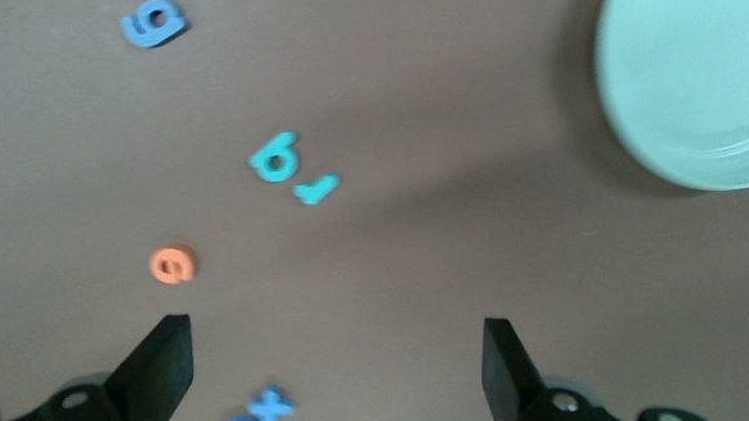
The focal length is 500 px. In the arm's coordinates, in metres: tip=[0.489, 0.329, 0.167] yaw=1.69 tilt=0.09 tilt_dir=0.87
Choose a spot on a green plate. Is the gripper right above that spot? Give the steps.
Green plate: pixel (688, 37)
Spot straight below the gripper: (339, 190)
Gap right in the image ~ 0.233 m
Gap up in the image ~ 0.100 m
Image right, in the arm's axes = (cos(yaw), sin(yaw)) = (cos(1.69), sin(1.69)) = (-0.119, 0.993)
Image up, in the arm's axes = (-sin(yaw), cos(yaw)) = (-0.993, -0.119)
Move = gap right * image right + gap up * image up = 0.233 * (-0.119, 0.993) + 0.100 * (-0.993, -0.119) = (-0.127, 0.219) m
Goal = tip + move = (0.489, 0.329) + (-0.127, 0.219) = (0.362, 0.548) m
Length of the move = sqrt((-0.127)**2 + 0.219**2) = 0.253 m
Lined up (within 0.02 m)? 0.253 >= 0.02, so no
